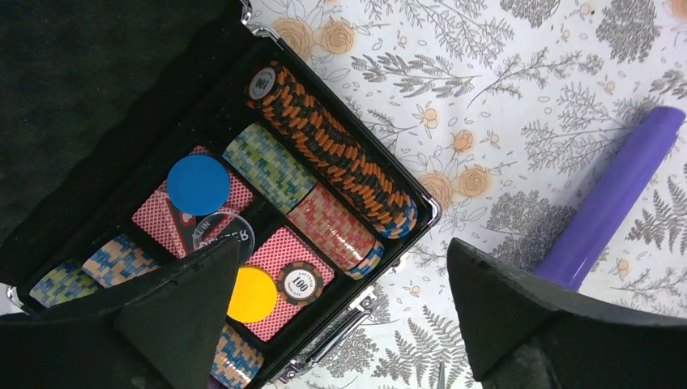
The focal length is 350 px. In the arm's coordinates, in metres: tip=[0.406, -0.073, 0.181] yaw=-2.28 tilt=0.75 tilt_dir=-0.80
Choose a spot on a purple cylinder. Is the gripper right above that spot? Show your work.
Purple cylinder: at (571, 258)
Going straight down, the gripper lands at: (329, 201)
Gap right in the picture ~ 0.214 m
Gap up in the picture ~ -0.054 m
Picture right, in the arm's axes = (cos(yaw), sin(yaw)) = (cos(-2.28), sin(-2.28)) = (-0.651, -0.759)
Picture up, in the arm's axes = (-sin(yaw), cos(yaw)) = (0.759, -0.651)
Move = gap right * picture right + gap up * picture up = 0.214 * (-0.651, -0.759) + (-0.054) * (0.759, -0.651) = (-0.180, -0.127) m
Target = tip + move = (0.406, -0.073) + (-0.180, -0.127) = (0.226, -0.200) m
Distance to move = sqrt((-0.180)**2 + (-0.127)**2) = 0.220 m
Lined up (within 0.02 m)? 0.220 >= 0.02, so no
